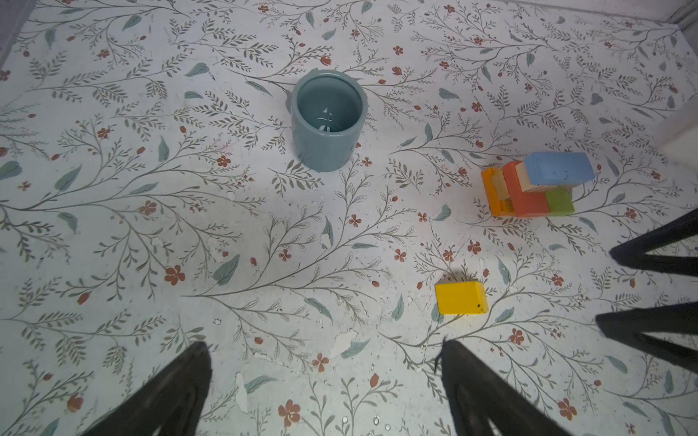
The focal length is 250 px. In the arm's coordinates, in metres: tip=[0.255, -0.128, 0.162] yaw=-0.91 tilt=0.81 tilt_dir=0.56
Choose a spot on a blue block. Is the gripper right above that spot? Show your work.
Blue block: at (559, 168)
Going straight down, the gripper lands at: (308, 327)
Gap right in the image ≈ 0.247 m
Gap up in the image ≈ 0.141 m
Image right, in the arm's axes = (cos(yaw), sin(yaw)) = (cos(-0.91), sin(-0.91)) = (0.614, -0.790)
Image up, in the arm's axes = (-sin(yaw), cos(yaw)) = (0.790, 0.614)
Move = gap right · image right + gap up · image up = 0.247 · (0.614, -0.790) + 0.141 · (0.790, 0.614) = (0.263, -0.109) m
New position = tip + move = (0.255, -0.128) + (0.263, -0.109) = (0.518, -0.237) m
Length of the move = √(0.263² + (-0.109)²) = 0.285 m
Lined up (within 0.02 m)? 0.285 ≥ 0.02, so no
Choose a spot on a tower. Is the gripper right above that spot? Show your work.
Tower: at (536, 189)
Going straight down, the gripper lands at: (308, 327)
Gap right in the image ≈ 0.242 m
Gap up in the image ≈ 0.129 m
Image right, in the arm's axes = (cos(yaw), sin(yaw)) = (cos(-0.91), sin(-0.91)) = (0.614, -0.790)
Image up, in the arm's axes = (-sin(yaw), cos(yaw)) = (0.790, 0.614)
Move = gap right · image right + gap up · image up = 0.242 · (0.614, -0.790) + 0.129 · (0.790, 0.614) = (0.250, -0.112) m
New position = tip + move = (0.255, -0.128) + (0.250, -0.112) = (0.505, -0.240) m
Length of the move = √(0.250² + (-0.112)²) = 0.274 m
Lined up (within 0.02 m)? 0.274 ≥ 0.02, so no
